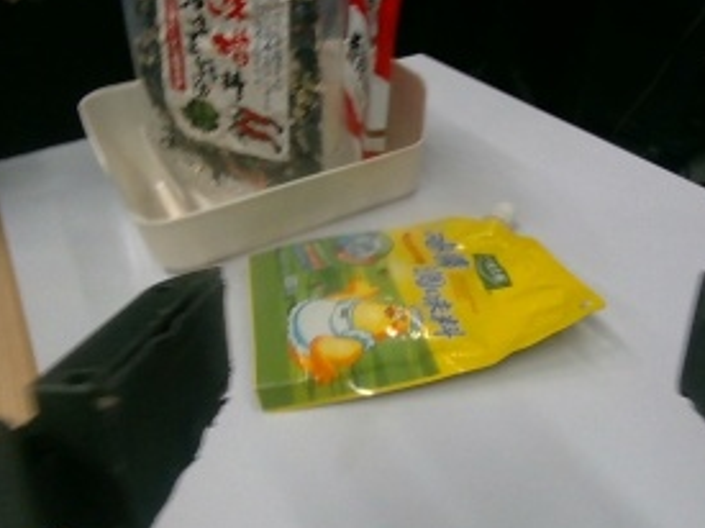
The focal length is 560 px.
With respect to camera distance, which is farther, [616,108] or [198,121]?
[616,108]

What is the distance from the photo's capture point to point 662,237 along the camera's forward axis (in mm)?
396

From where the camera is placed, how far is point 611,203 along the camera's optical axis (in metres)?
0.434

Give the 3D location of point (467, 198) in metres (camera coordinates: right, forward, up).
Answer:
(0.096, 0.455, 0.054)

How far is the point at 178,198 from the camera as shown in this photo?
1.514 ft

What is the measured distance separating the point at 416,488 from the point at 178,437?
0.699 ft

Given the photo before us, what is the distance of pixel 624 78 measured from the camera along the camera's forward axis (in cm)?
142.9

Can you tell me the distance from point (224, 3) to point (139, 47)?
0.090 meters

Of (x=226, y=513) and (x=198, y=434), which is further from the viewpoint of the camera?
(x=226, y=513)

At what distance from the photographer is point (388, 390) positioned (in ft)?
1.011

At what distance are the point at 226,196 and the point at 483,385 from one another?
25.8 cm

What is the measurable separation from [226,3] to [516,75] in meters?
1.409

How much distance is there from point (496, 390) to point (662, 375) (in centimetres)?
9.6

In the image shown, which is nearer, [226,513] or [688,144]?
[226,513]

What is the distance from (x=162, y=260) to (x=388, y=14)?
0.220 meters

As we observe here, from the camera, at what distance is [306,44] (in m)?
0.357

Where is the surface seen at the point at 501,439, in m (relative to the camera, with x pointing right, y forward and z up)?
(0.077, 0.279, -0.090)

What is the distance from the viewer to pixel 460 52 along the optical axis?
1661 mm

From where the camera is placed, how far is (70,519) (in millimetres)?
67

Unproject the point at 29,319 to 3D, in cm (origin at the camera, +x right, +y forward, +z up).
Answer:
(-21.2, 38.2, -3.7)

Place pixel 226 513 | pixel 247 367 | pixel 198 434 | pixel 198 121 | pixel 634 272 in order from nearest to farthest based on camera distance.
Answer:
pixel 198 434 → pixel 226 513 → pixel 247 367 → pixel 634 272 → pixel 198 121

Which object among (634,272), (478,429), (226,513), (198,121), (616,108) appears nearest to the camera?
(226,513)

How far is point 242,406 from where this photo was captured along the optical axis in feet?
1.018
